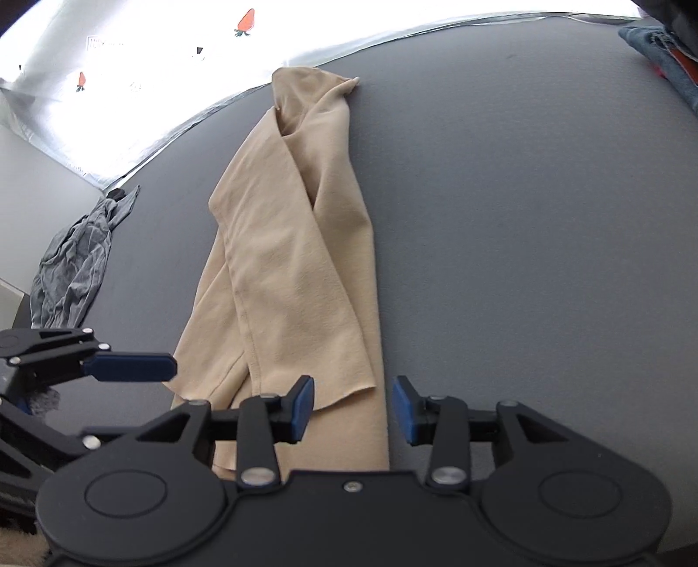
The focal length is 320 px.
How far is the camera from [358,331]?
0.680 ft

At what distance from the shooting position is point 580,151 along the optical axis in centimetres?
22.1

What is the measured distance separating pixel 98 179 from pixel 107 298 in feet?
1.852

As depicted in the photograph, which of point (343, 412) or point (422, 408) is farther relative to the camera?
point (343, 412)

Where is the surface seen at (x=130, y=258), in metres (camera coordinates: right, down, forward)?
(-0.383, -0.078, 0.450)

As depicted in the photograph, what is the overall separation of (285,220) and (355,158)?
0.121m

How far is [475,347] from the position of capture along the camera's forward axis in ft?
0.637

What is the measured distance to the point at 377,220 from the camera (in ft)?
0.885

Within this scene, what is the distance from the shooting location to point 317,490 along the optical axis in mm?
53

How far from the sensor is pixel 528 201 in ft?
0.729

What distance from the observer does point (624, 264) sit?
0.171m

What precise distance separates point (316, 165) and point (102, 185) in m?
0.883

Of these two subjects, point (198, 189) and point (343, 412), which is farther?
point (198, 189)

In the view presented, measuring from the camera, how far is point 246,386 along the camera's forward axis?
232mm

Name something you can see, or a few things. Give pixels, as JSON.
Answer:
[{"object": "crumpled grey garment", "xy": [73, 271]}, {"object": "white printed sheet", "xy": [130, 65]}]

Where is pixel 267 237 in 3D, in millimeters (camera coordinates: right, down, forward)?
(-73, -55, 257)

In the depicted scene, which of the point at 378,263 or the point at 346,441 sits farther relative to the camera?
the point at 378,263

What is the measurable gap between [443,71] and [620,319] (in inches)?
15.15
